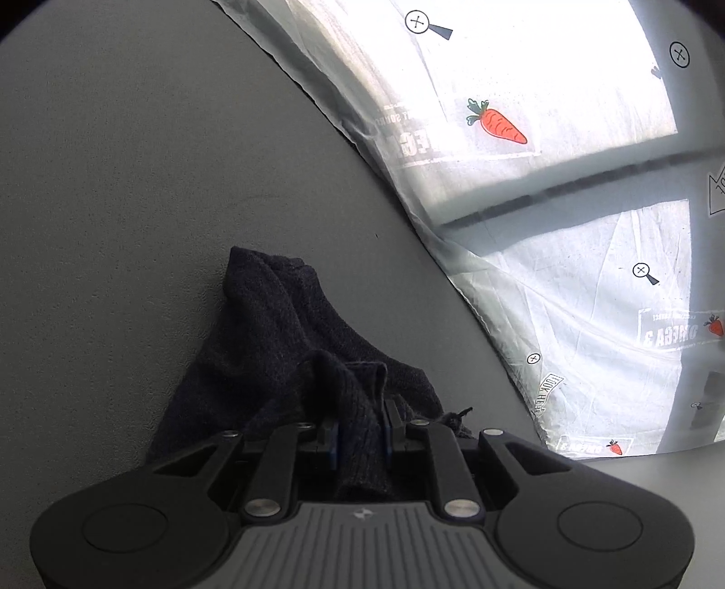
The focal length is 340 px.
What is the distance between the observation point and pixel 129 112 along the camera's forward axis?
0.483 feet

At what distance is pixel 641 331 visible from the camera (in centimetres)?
41.2

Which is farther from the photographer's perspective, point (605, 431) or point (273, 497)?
point (605, 431)

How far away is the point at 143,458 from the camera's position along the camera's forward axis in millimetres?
134

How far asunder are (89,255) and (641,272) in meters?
0.56

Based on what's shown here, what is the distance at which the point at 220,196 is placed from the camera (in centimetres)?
20.0

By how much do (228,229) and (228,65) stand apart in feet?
0.57

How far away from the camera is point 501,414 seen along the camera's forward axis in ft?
1.73

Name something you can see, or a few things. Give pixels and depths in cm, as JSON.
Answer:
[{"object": "grey table", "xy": [112, 204], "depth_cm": 14.1}, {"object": "white plastic sheet", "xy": [521, 113], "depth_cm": 27.3}, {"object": "orange carrot", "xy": [498, 125], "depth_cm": 29.4}, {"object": "dark navy knitted garment", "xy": [289, 345], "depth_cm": 18.8}]

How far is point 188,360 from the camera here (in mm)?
167

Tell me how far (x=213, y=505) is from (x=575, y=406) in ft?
2.66

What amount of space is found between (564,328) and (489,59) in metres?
0.42

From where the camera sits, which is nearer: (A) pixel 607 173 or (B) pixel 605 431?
(A) pixel 607 173

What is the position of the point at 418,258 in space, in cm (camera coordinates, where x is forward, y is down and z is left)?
(39.3, -8.5, -6.6)

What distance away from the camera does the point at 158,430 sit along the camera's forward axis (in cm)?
13.5

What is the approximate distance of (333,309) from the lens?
0.24 m

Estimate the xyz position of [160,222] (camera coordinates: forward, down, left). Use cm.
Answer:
(16.4, -6.2, 11.7)

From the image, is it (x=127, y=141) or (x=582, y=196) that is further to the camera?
(x=582, y=196)
